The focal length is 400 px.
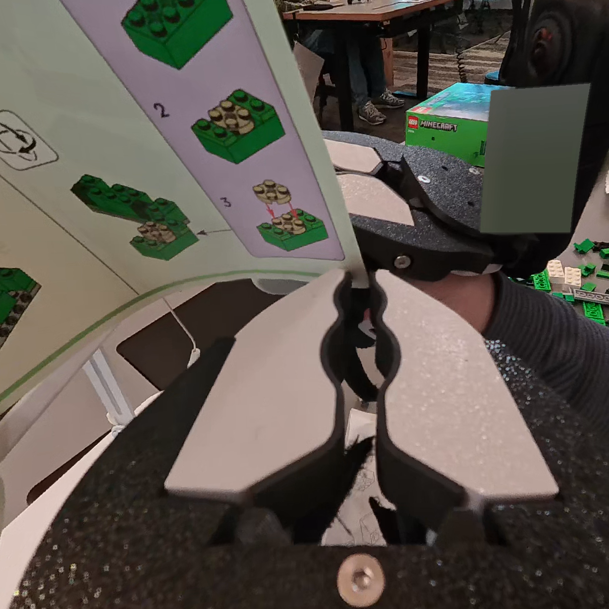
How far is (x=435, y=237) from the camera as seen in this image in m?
0.144

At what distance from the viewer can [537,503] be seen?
0.058 meters

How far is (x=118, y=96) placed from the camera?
11.5cm

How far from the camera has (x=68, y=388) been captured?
420 mm

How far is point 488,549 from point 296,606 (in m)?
0.026

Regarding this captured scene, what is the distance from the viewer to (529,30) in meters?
0.140

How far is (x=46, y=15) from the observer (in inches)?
3.99

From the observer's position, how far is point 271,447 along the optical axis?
0.071 metres

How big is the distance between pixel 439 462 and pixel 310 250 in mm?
89

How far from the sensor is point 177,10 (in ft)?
0.306

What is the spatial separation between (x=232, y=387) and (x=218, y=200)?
0.232 ft

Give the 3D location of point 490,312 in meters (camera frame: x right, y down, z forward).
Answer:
(0.095, 0.004, 0.189)

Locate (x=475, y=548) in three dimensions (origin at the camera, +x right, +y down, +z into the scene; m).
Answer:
(0.023, 0.033, 0.051)

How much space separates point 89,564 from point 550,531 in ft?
0.213

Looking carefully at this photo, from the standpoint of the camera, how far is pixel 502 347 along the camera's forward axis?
0.088 m

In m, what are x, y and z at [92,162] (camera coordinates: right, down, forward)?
(-0.064, -0.044, 0.134)
